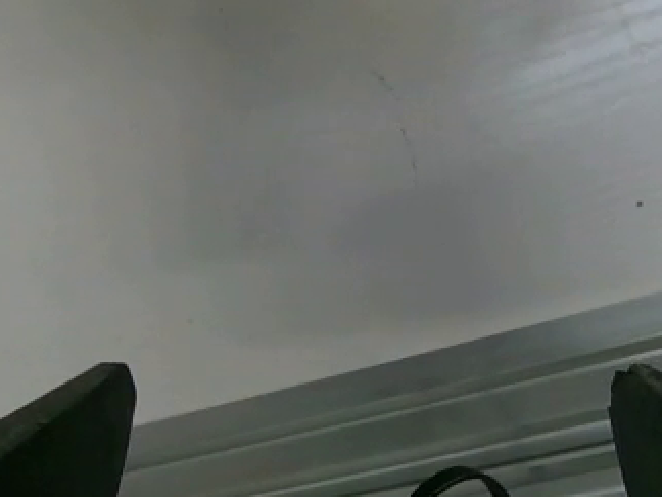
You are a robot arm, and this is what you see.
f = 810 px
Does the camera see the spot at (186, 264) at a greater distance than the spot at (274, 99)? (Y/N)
Y
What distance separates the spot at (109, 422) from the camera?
13.7 cm
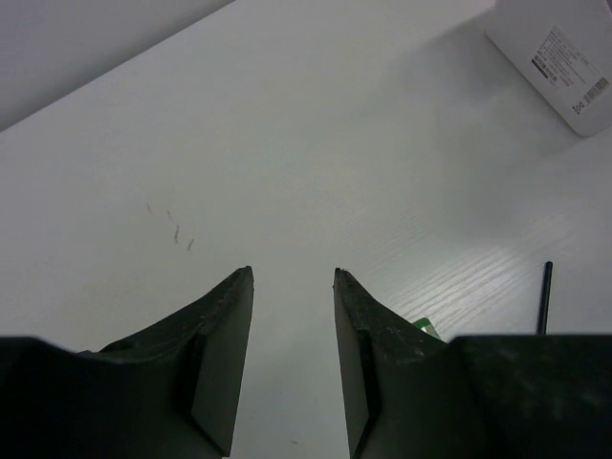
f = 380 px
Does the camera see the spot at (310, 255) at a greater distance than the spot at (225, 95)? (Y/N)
N
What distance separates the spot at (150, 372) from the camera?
5.5 cm
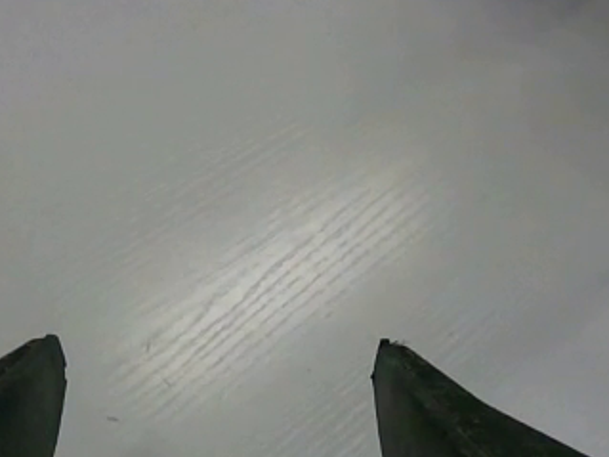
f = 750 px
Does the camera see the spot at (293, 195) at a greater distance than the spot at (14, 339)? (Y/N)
Y
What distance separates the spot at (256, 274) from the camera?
33.4 cm
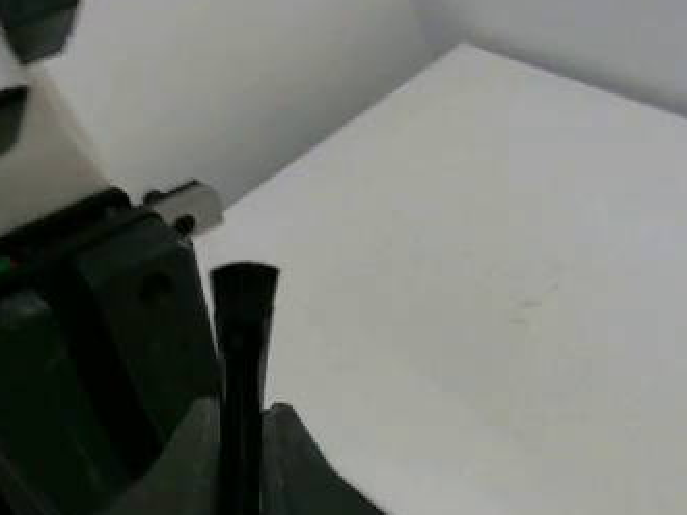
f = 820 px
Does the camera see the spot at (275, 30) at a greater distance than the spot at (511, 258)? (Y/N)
Y
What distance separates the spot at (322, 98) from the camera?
97.8 cm
